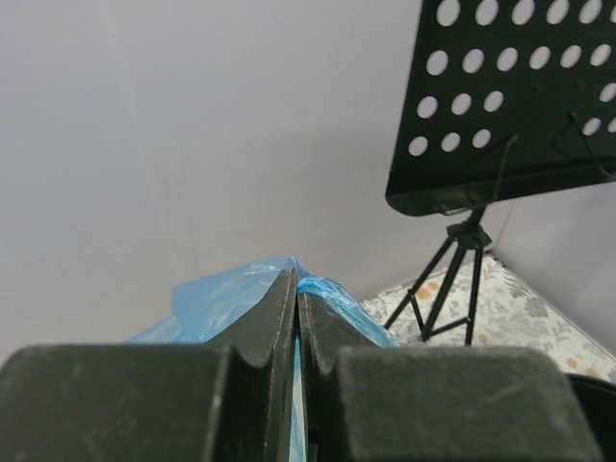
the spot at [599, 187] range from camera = 29.9 inches
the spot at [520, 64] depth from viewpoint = 15.4 inches
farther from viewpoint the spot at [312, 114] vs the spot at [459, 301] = the spot at [459, 301]
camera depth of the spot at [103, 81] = 16.4 inches
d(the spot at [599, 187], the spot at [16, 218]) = 39.7 inches
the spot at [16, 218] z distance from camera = 18.2 inches
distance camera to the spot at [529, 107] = 16.9 inches
